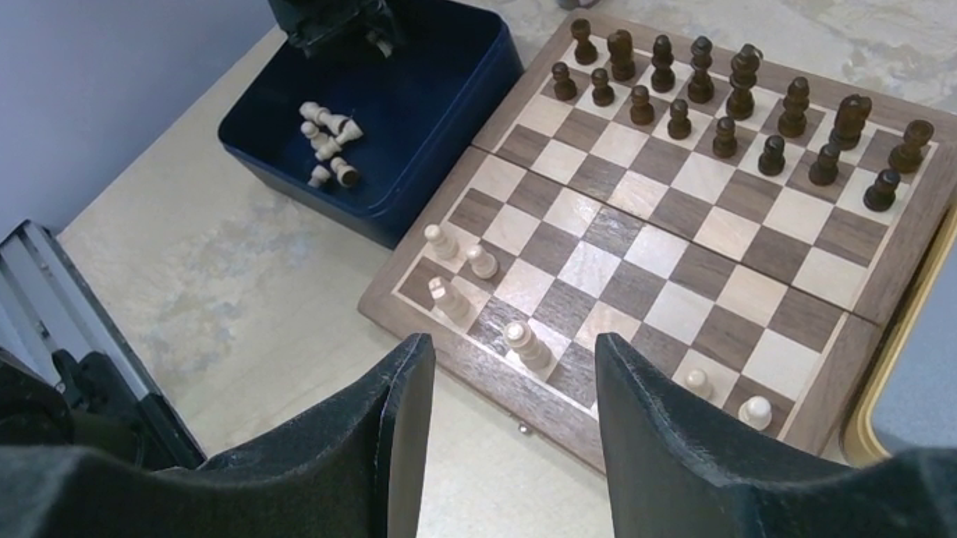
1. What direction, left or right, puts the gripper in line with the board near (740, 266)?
Pretty sure it's right.
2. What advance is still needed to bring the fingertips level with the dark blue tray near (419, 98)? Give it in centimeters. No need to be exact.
About 35 centimeters.
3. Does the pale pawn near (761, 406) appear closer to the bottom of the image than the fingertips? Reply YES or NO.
YES.
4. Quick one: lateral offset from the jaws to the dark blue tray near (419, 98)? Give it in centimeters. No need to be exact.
8 centimeters to the left, roughly.
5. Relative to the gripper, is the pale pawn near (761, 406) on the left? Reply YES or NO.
NO
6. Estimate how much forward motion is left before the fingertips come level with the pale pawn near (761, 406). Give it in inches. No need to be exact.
2 inches in the pointing direction.
